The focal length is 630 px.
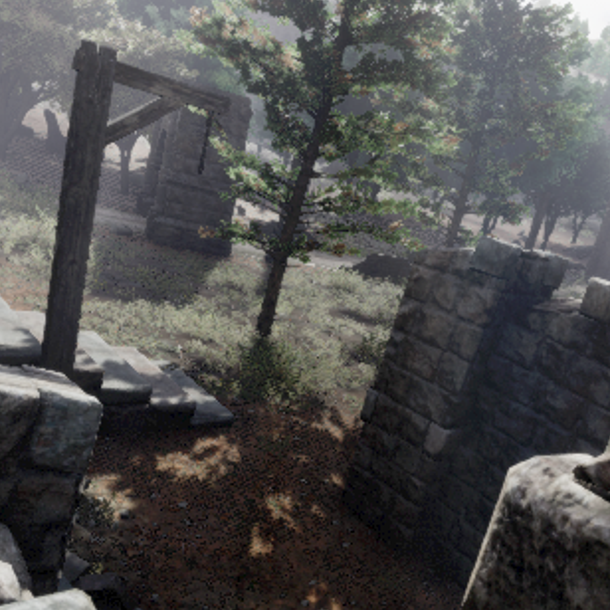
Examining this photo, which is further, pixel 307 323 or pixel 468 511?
pixel 307 323

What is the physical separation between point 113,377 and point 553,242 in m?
58.0

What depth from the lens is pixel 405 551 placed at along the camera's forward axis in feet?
25.8

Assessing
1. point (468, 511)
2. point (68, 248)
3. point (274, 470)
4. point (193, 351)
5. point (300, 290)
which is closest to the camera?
point (68, 248)

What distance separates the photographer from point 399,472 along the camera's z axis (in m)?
7.96

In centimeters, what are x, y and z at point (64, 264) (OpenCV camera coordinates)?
(-245, -39, 691)

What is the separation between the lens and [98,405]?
3845mm

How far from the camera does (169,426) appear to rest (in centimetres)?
954

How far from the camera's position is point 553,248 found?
55240 millimetres

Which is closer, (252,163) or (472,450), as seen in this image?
(472,450)

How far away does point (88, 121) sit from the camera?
6.63m

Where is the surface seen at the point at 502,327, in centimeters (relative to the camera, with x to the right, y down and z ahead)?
(235, 28, 732)

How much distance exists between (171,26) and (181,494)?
3002 cm

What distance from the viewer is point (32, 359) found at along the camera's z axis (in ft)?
26.3

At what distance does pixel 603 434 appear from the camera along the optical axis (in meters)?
6.32

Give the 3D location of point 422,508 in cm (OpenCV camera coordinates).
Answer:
(150, 258, 772)

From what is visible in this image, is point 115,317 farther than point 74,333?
Yes

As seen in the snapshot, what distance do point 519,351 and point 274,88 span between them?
8004 mm

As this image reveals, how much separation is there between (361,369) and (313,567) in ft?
23.5

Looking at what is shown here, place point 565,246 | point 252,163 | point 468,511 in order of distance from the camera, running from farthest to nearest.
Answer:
point 565,246 → point 252,163 → point 468,511

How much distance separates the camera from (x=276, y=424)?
10579 mm

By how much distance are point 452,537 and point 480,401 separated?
1812 mm

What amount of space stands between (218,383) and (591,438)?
6.95 metres
